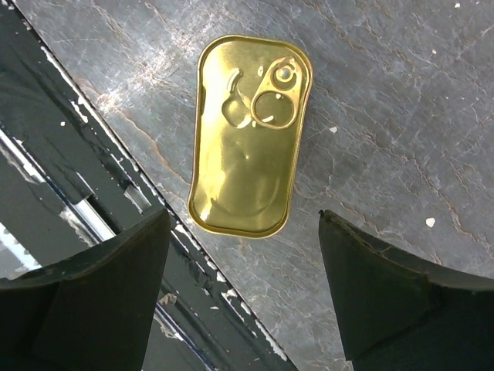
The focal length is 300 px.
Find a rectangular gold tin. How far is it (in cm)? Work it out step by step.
Location: (255, 81)
Opposite edges: (230, 234), (260, 38)
Span in pixels = √((260 − 230)² + (234 − 38)²) = 198 px
Actual span ≈ 10.0 cm
Distance = focal length × actual span ÷ span in pixels = 300 × 10.0 ÷ 198 = 15.2 cm
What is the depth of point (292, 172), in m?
0.16
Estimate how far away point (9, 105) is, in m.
0.20
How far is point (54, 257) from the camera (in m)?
0.23
